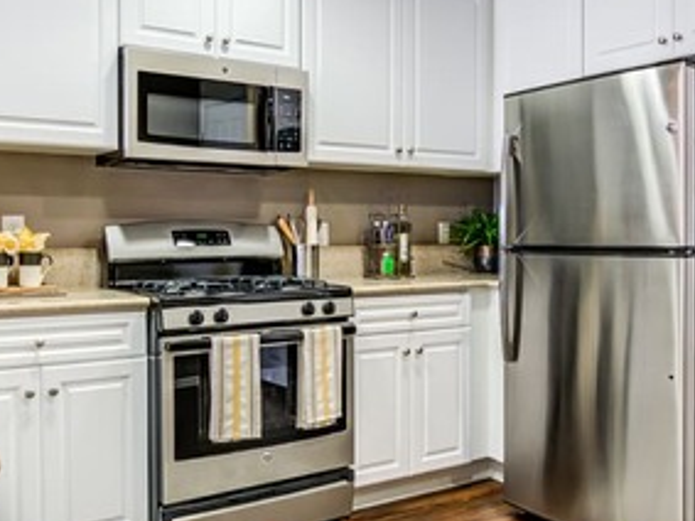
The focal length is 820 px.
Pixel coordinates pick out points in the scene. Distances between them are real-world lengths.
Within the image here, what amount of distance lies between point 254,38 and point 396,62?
72 centimetres

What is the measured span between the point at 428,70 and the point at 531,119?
2.73ft

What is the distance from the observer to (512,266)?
3.31 m

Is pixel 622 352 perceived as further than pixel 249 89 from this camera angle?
No

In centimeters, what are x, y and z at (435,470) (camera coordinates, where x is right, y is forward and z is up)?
(40, 359, -92)

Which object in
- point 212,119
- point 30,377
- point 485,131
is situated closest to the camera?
point 30,377

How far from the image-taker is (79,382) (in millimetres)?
2775

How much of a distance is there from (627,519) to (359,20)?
232 cm

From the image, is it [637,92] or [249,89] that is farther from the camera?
[249,89]

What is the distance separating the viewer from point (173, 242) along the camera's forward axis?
341cm

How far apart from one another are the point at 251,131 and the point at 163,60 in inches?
17.5

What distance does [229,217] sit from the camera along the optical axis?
366 cm

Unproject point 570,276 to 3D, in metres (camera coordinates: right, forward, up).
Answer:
(0.84, 3.01, -0.06)

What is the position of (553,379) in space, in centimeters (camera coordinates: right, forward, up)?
(80, 312, -46)

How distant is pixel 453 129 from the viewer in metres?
3.93

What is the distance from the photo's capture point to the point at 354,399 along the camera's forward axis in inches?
131

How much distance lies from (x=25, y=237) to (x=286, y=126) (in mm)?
1074

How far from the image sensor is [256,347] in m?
3.00

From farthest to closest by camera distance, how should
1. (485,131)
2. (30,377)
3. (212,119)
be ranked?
(485,131) → (212,119) → (30,377)

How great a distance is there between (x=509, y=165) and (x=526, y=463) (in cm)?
120

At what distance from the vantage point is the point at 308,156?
352 centimetres

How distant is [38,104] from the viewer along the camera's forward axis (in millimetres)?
2936
